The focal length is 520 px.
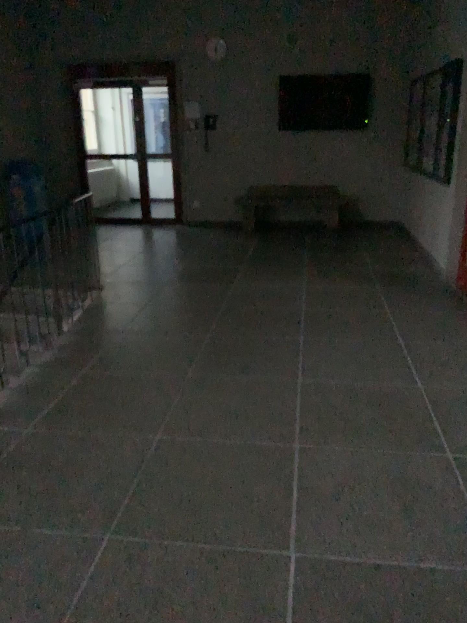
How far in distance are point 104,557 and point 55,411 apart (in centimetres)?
114

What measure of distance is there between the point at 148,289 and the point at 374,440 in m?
2.91

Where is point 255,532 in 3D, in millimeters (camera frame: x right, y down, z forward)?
(85, 851, 1950)

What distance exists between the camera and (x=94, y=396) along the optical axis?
2.99m

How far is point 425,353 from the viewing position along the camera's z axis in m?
3.43

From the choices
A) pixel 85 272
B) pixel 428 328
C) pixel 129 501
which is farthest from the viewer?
pixel 85 272

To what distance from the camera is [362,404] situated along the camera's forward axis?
2830 millimetres

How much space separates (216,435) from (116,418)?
1.83ft

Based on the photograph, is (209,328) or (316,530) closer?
(316,530)

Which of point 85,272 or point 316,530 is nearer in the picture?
point 316,530

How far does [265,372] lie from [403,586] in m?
1.65

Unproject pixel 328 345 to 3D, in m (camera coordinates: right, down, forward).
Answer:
(0.66, 0.28, 3.59)

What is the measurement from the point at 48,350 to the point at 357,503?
241 centimetres

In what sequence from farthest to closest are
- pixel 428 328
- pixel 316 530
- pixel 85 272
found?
pixel 85 272
pixel 428 328
pixel 316 530

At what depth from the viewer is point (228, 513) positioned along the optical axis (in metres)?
2.06

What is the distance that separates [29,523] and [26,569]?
238 mm

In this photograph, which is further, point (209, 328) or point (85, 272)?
point (85, 272)

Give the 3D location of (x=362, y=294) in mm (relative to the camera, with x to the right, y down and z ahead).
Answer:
(1153, -90, 4641)

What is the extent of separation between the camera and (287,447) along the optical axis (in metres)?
2.47

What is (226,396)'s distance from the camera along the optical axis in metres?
2.96

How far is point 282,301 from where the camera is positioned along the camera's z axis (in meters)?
4.51

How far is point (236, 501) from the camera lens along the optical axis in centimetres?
212

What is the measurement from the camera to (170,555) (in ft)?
6.10
